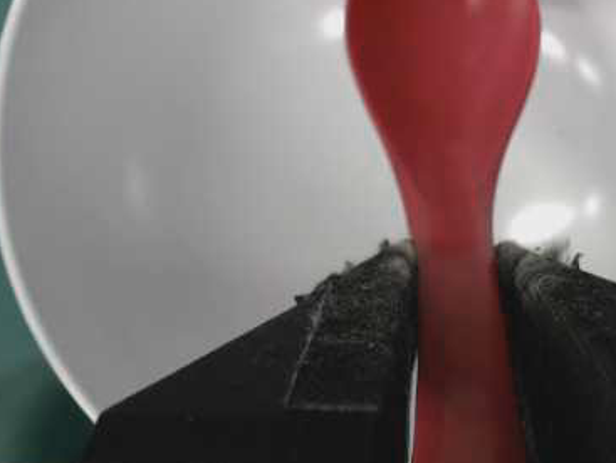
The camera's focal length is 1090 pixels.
what's the real distance the spot at (113, 146) to the spot at (561, 39)
In cm, please. Answer in JSON.
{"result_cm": 10}
Can you measure the spot at (59, 336) to the spot at (222, 121), in cm? Answer in JSON.
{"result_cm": 6}
Where along the depth axis is the spot at (59, 336), counting from the camera, in cm? Answer in JSON.
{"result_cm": 22}
Find the distance between the spot at (205, 17) and the spot at (57, 10). In cm, please. Answer in JSON.
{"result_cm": 4}
